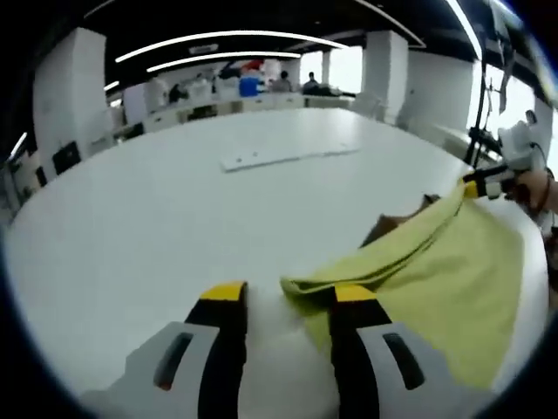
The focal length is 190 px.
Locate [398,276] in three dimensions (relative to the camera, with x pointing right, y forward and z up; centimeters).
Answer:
(8.6, 11.7, -5.4)

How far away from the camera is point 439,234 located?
0.144 metres

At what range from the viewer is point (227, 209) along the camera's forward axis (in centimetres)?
19.1

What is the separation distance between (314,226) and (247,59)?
698.6 centimetres

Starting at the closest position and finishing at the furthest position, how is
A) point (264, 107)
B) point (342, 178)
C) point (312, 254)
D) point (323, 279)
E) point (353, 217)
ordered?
1. point (323, 279)
2. point (312, 254)
3. point (353, 217)
4. point (342, 178)
5. point (264, 107)

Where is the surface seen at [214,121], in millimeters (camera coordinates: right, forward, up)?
(-271, 608, 314)

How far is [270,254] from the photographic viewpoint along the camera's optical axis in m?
0.146

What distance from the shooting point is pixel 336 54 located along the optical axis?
4.289 metres

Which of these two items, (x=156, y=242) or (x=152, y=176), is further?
(x=152, y=176)

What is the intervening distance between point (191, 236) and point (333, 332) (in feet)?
0.470

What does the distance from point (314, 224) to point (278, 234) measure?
36mm

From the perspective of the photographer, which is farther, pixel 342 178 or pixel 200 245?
pixel 342 178

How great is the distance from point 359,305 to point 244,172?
23.0cm

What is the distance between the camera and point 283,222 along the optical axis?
0.178m

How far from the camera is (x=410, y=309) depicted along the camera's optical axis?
0.094m

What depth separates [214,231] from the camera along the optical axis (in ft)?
0.538

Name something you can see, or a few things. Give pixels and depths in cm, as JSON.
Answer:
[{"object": "yellow garment", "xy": [437, 271], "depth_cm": 11.5}, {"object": "thin white strip", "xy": [288, 155], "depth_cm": 30.9}, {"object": "white table", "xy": [147, 218], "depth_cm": 17.5}]

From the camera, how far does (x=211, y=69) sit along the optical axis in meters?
4.598
